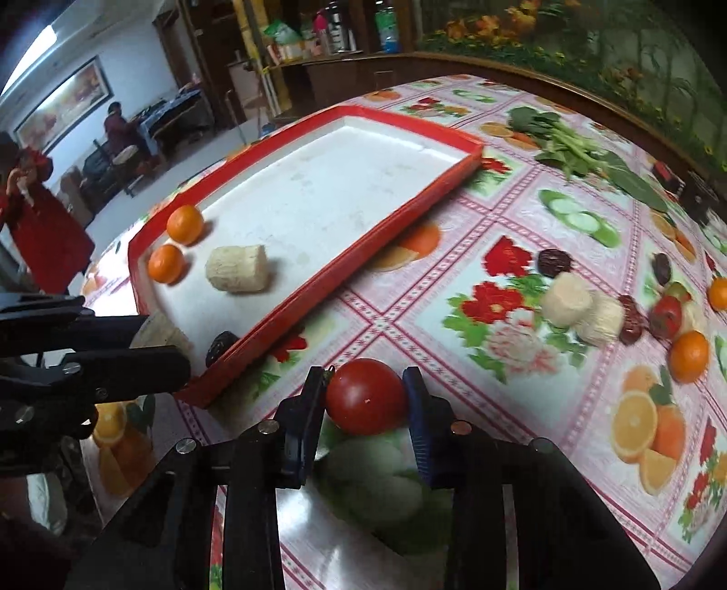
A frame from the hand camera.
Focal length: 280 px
Query: I'd like to know the width of the red tomato at column 364, row 401. Tell me briefly.
Result: Best guess: 0.031 meters.
Query: depth of the red tomato at column 364, row 401
Answer in a sentence.
Result: It's 0.097 meters away.
